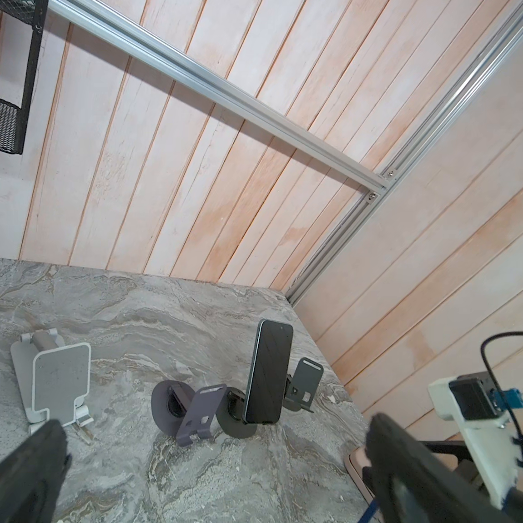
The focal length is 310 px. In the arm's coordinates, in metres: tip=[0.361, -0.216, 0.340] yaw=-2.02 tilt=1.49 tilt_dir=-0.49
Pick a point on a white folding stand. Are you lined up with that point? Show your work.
White folding stand: at (53, 366)
Spot straight below the gripper: below the image
Gap right in the image ≈ -0.076 m
Gap up in the image ≈ 0.189 m
Image right, in the arm's axes = (cos(yaw), sin(yaw)) = (cos(-2.02), sin(-2.02)) = (-0.434, -0.901)
Image up, in the arm's axes = (-sin(yaw), cos(yaw)) = (0.901, -0.434)
Move = gap right * image right + gap up * image up = -0.076 * (-0.434, -0.901) + 0.189 * (0.901, -0.434) = (0.203, -0.014) m
Goal = tip + move = (0.361, -0.216) + (0.203, -0.014) = (0.564, -0.230) m
Distance to move = sqrt(0.203^2 + (-0.014)^2) = 0.203 m
Lined up (within 0.02 m)? 0.203 >= 0.02, so no
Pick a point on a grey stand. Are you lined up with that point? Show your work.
Grey stand: at (193, 421)
Spot straight below the gripper: below the image
Gap right in the image ≈ 0.114 m
Gap up in the image ≈ 0.194 m
Image right, in the arm's axes = (cos(yaw), sin(yaw)) = (cos(-2.02), sin(-2.02)) = (-0.434, -0.901)
Image up, in the arm's axes = (-sin(yaw), cos(yaw)) = (0.901, -0.434)
Move = gap right * image right + gap up * image up = 0.114 * (-0.434, -0.901) + 0.194 * (0.901, -0.434) = (0.125, -0.187) m
Goal = tip + move = (0.361, -0.216) + (0.125, -0.187) = (0.486, -0.403) m
Distance to move = sqrt(0.125^2 + (-0.187)^2) = 0.225 m
Lined up (within 0.02 m)? 0.225 >= 0.02, so no
